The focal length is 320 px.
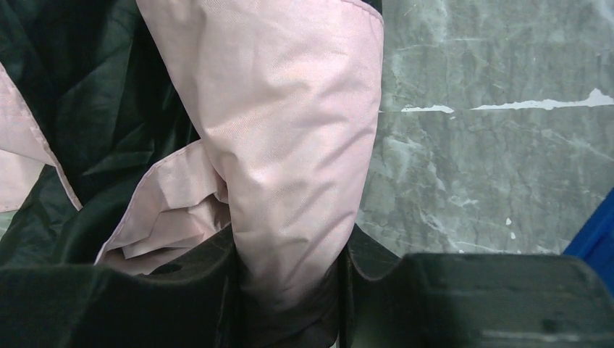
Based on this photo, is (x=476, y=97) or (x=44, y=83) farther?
(x=476, y=97)

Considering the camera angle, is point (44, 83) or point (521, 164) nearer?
point (44, 83)

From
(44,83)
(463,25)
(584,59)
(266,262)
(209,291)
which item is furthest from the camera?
(584,59)

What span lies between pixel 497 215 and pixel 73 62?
225 mm

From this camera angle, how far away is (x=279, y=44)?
0.250 feet

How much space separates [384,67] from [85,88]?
0.13m

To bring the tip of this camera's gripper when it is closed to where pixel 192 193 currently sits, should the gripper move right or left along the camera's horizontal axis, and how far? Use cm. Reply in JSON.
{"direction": "left", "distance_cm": 3.7}

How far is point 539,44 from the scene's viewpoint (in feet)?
0.57

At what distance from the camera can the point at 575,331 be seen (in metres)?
0.03

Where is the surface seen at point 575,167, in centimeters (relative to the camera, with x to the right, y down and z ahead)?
(16.5, -0.3, 19.5)

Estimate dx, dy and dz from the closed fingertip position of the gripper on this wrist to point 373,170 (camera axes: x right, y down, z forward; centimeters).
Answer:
(3.8, -2.0, 1.6)

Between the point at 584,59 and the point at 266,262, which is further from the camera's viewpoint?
the point at 584,59

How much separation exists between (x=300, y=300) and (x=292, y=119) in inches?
2.12

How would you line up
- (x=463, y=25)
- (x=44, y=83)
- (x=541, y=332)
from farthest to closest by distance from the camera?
1. (x=463, y=25)
2. (x=44, y=83)
3. (x=541, y=332)

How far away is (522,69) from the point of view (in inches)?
6.84

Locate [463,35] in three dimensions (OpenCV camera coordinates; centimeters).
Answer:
(7.8, -7.1, 16.2)

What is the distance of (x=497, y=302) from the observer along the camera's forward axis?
0.03 m

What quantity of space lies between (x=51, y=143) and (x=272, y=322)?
0.363 feet

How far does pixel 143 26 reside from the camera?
12.3 centimetres

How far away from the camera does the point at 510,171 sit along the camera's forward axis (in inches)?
7.26

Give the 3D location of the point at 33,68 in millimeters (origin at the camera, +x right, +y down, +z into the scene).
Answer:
(-105, -39, 117)

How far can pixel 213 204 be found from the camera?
0.12 m

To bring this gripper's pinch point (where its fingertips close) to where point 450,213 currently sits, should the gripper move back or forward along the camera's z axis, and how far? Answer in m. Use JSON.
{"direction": "forward", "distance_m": 0.031}

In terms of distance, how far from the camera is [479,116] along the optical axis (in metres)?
0.17

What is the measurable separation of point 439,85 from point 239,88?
0.12m

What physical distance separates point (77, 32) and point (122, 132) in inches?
1.57

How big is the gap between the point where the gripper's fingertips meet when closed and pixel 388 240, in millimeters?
57
